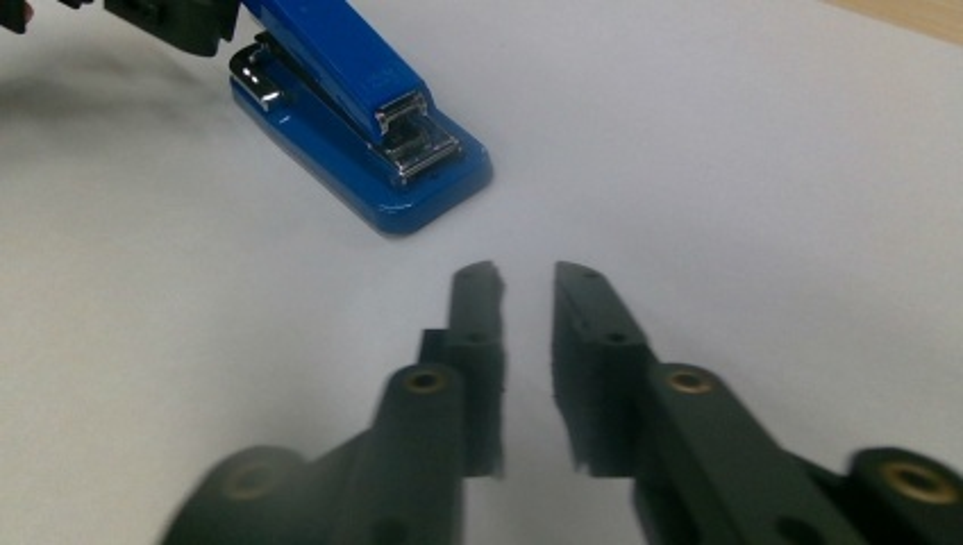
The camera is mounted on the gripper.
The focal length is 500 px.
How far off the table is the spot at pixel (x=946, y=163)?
0.000 m
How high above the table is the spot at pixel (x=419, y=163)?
0.016 m
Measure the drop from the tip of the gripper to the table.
0.032 m
